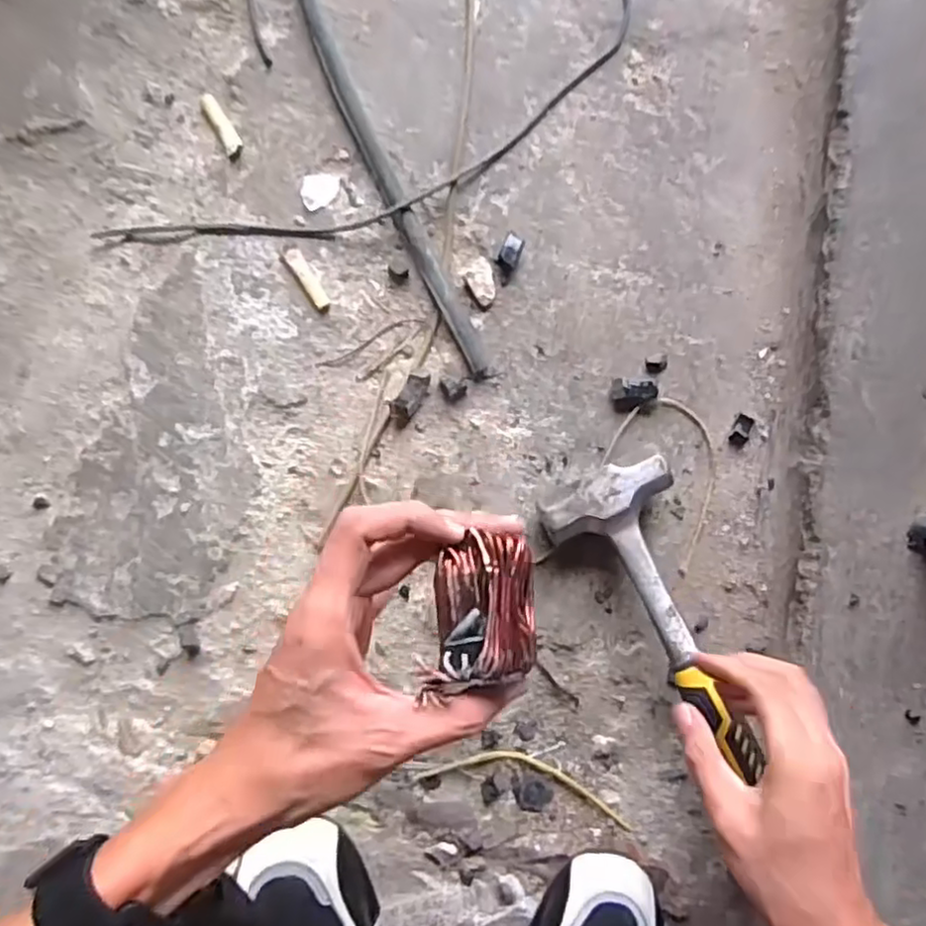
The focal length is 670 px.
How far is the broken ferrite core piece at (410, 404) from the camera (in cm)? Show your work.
Edges: (429, 374), (394, 425)
Actual size ≈ 4.3 cm
Size in pixels = √((429 − 394)² + (425 − 374)²) = 62 px
Distance = focal length × actual size ÷ size in pixels = 670 × 4.3 ÷ 62 = 46.5 cm
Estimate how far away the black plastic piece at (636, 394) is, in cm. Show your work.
Edges: (608, 396), (658, 396)
Actual size ≈ 3.5 cm
Size in pixels = 658 − 608 = 50 px
Distance = focal length × actual size ÷ size in pixels = 670 × 3.5 ÷ 50 = 46.9 cm
